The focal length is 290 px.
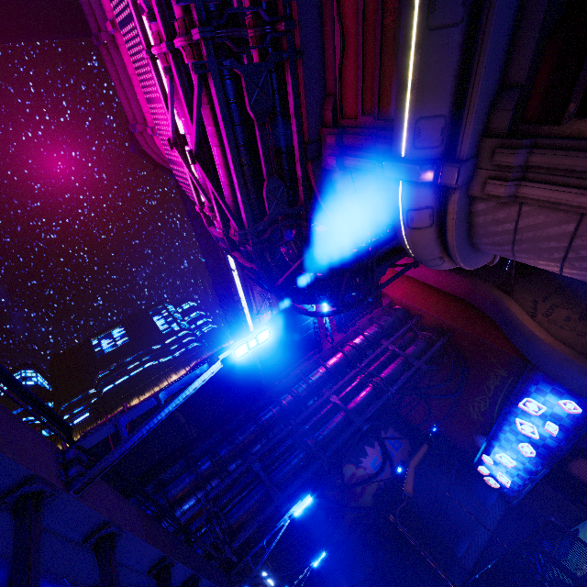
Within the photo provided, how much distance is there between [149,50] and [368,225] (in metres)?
9.55

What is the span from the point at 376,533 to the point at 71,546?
22820mm

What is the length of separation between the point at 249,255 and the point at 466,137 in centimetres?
676

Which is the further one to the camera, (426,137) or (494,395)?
(494,395)

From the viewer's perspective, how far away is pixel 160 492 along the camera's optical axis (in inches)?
532

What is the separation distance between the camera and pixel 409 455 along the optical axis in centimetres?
2570

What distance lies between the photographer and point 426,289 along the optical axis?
21.1 meters

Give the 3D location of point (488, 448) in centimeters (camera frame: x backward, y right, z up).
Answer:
(-1967, 1306, -1036)

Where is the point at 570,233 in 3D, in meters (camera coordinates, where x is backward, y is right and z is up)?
(-5.85, 5.51, 1.20)

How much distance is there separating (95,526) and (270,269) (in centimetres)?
790

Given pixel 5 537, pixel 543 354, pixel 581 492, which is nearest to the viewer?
pixel 5 537

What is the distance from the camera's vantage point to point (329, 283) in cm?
1334

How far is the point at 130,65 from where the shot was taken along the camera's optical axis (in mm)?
16797

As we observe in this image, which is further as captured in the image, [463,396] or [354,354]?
[463,396]

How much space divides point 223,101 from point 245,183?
85.9 inches

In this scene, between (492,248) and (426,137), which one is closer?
(426,137)

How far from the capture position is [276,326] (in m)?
15.1

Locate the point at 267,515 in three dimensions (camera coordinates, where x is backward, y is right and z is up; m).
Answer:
(-11.95, -1.06, -9.02)

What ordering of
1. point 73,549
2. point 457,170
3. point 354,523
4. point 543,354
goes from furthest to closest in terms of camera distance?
point 354,523
point 543,354
point 457,170
point 73,549

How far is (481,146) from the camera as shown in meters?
5.95

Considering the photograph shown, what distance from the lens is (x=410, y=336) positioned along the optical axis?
64.3ft

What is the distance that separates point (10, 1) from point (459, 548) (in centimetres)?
7018

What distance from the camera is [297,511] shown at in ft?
32.3
